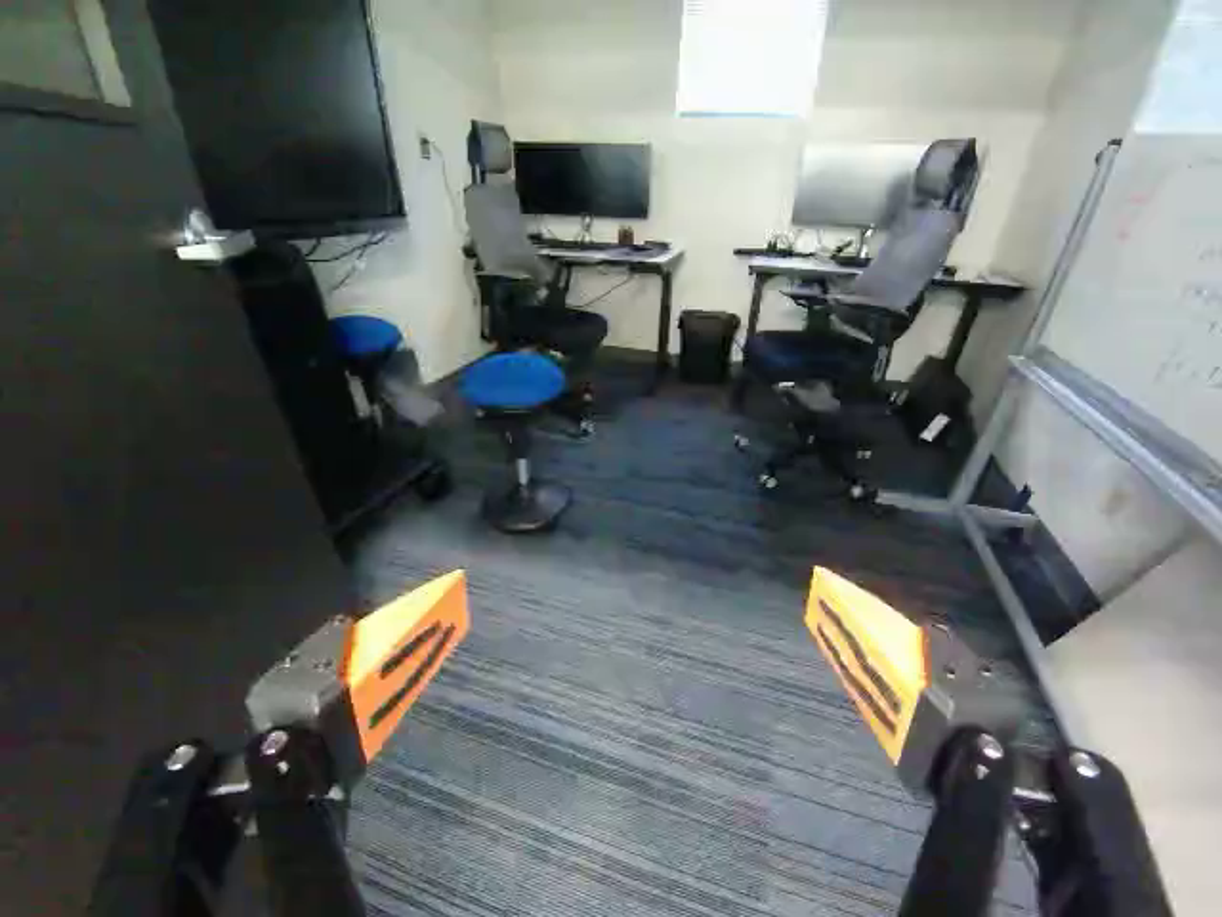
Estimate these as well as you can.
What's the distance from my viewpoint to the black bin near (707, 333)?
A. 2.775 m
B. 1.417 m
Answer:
A
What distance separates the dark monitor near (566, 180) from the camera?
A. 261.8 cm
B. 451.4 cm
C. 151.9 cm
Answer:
A
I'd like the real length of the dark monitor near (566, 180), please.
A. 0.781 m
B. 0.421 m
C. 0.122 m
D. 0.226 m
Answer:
A
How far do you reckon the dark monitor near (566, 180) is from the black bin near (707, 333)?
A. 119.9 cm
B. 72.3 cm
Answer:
A
